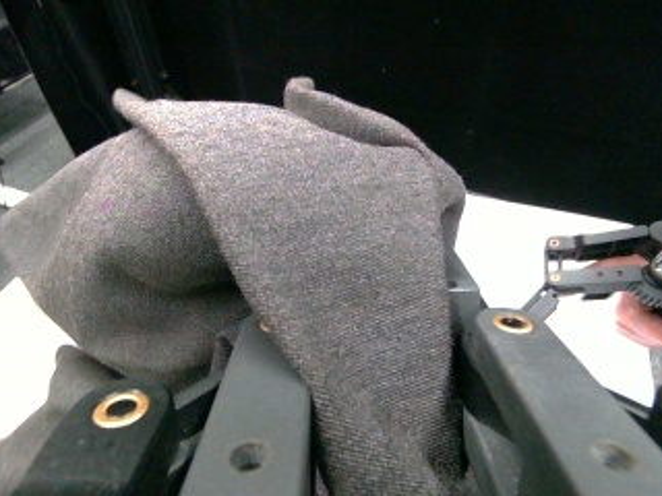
Q: Find the distance between the point at column 427, row 69 and the point at column 638, row 476. Give it in cm. Number only.
A: 113.2
Q: From the point at column 505, row 331, how far is the point at column 574, row 224 in cm? Number only.
A: 46.6
Q: is the point at column 427, row 69 more distant from the lens than the point at column 574, row 224
A: yep
Q: How much distance separates the camera from the point at column 634, row 100 in cm? Number only.
A: 94.6
Q: How far off is the point at column 50, row 46 from the point at column 369, row 410 in cm? Number only.
A: 147.8
Q: Which of the two, the point at column 369, row 410 or the point at column 50, row 46, is further from the camera?
A: point at column 50, row 46
Q: Work out how far the point at column 638, row 476 is from the camera's viewpoint. Give it in cm. Number only.
A: 4.5
